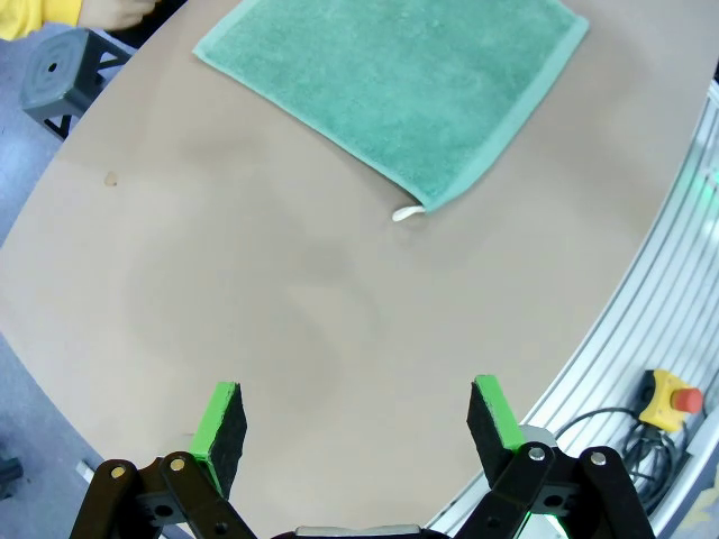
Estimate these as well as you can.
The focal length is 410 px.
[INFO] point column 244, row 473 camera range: 37.0 centimetres
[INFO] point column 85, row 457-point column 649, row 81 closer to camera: point column 649, row 81
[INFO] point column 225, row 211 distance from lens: 37.9 centimetres
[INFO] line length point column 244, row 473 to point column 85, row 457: 126.6 centimetres
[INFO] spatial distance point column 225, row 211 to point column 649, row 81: 54.3 centimetres
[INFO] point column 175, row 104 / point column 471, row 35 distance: 33.3 centimetres
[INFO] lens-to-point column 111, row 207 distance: 37.9 centimetres
